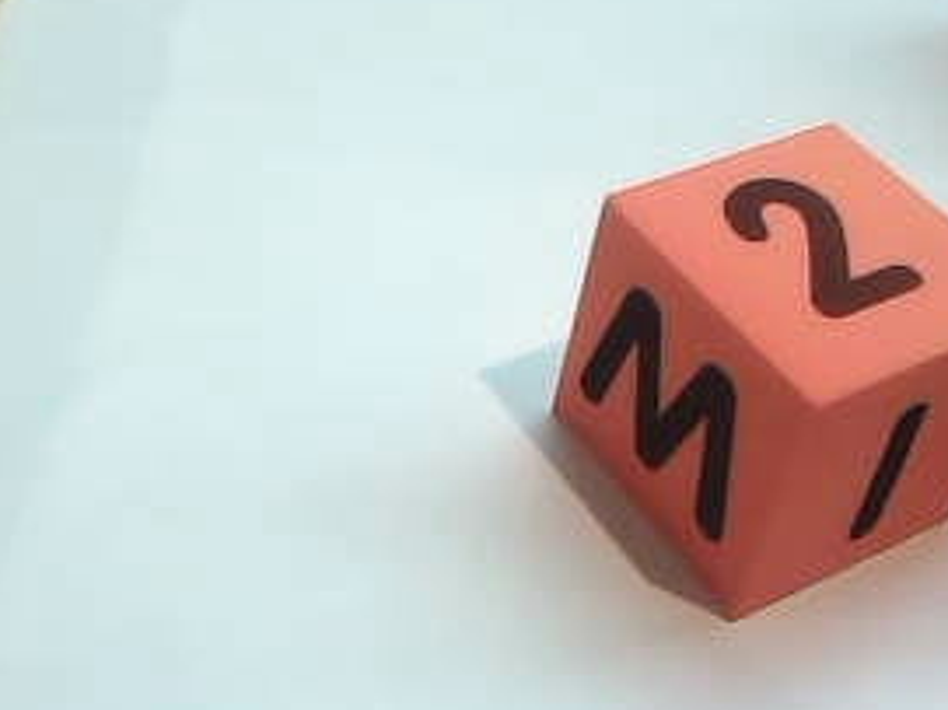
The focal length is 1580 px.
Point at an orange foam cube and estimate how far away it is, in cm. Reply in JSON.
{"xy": [799, 327], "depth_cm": 23.3}
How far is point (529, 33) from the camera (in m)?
0.38
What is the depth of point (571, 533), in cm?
26.4
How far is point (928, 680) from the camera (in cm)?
24.8
